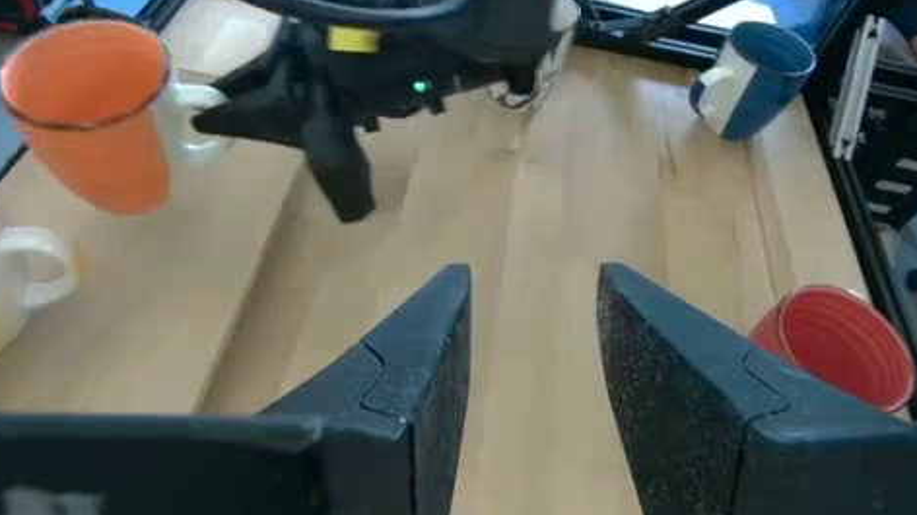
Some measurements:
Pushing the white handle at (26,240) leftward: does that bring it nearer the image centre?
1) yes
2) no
2
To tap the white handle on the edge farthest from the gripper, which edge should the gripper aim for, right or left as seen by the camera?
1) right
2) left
2
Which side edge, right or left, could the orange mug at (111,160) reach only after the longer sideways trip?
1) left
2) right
2
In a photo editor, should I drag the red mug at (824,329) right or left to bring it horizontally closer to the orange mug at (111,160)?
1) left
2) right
1
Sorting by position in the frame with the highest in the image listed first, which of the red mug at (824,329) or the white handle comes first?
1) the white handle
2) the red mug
1
